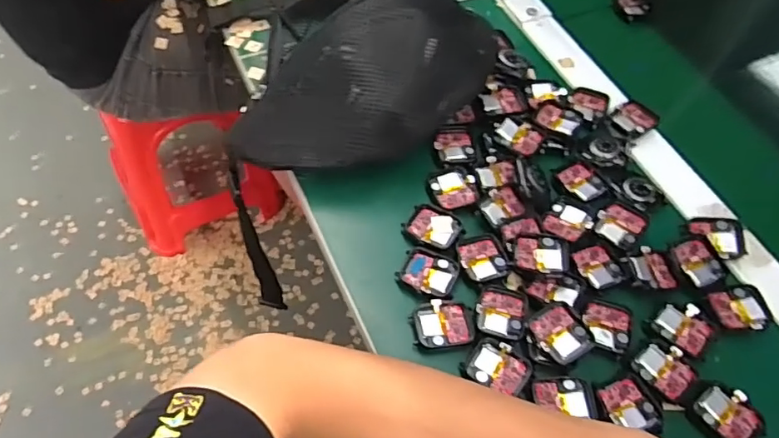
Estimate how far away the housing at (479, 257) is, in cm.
43.5
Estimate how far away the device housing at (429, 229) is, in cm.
44.8
